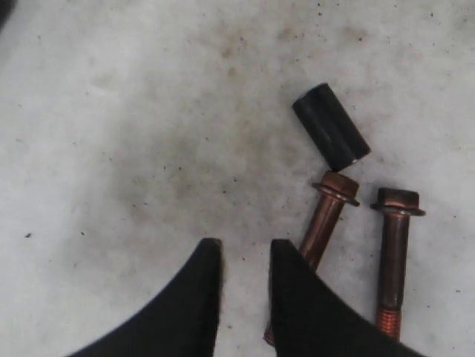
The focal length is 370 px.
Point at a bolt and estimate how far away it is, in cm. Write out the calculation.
Location: (398, 204)
Endpoints: (377, 311), (402, 190)
Apparent size = sqrt((402 - 377)^2 + (311 - 190)^2) = 124 px
Real size: about 5.0 cm
Distance from the camera = focal length * real size / apparent size = 370 * 5.0 / 124 = 14.9 cm
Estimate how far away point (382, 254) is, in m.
0.150
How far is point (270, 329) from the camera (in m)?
0.152
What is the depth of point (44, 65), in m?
0.172
